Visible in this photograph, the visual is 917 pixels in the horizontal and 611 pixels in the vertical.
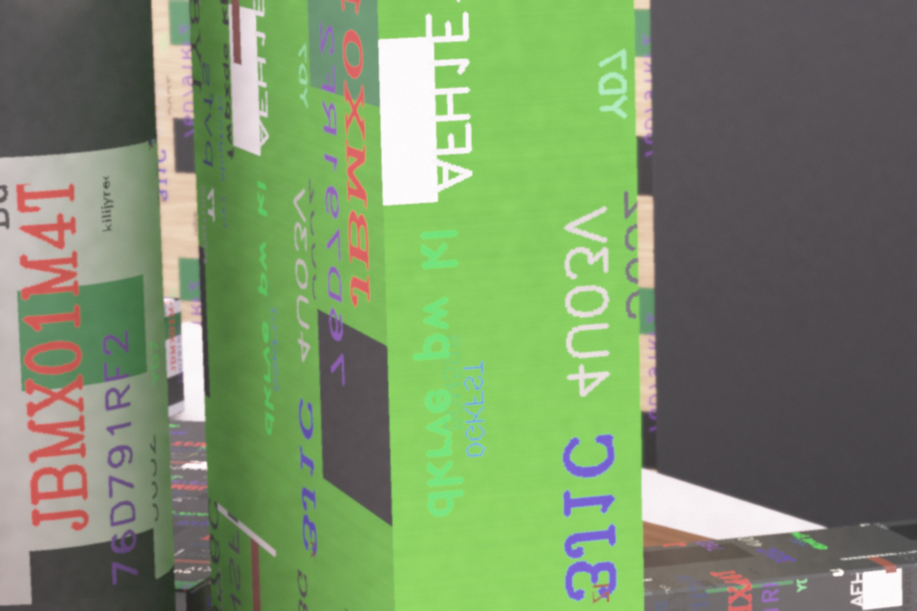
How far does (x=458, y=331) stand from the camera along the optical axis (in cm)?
70.5

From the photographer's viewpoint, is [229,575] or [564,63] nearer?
[564,63]

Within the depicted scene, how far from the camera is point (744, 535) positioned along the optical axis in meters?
1.032

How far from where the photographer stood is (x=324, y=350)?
0.748 m

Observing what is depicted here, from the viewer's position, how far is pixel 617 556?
2.377 feet

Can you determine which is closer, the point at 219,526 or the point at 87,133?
the point at 87,133

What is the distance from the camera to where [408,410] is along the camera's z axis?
704 mm

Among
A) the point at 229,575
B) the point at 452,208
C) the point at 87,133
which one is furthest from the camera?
the point at 229,575

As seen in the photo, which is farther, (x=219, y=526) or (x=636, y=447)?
(x=219, y=526)

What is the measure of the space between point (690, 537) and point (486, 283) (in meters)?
0.336

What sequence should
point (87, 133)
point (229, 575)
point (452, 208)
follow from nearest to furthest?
point (452, 208)
point (87, 133)
point (229, 575)

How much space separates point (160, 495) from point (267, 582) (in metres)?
0.037

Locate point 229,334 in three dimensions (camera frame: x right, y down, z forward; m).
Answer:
(-0.058, 0.007, 0.832)

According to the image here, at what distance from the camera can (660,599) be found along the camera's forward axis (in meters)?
0.802

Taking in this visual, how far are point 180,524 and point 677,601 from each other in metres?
0.196

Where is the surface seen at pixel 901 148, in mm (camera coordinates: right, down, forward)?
(189, -67, 1404)

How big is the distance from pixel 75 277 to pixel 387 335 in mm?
124

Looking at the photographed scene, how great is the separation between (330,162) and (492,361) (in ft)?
0.202

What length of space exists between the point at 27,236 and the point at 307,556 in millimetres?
103

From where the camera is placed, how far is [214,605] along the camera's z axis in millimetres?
870

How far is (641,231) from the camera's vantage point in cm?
347.8

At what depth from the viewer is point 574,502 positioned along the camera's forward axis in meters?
0.719

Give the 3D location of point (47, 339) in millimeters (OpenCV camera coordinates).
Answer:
(-100, 8, 794)
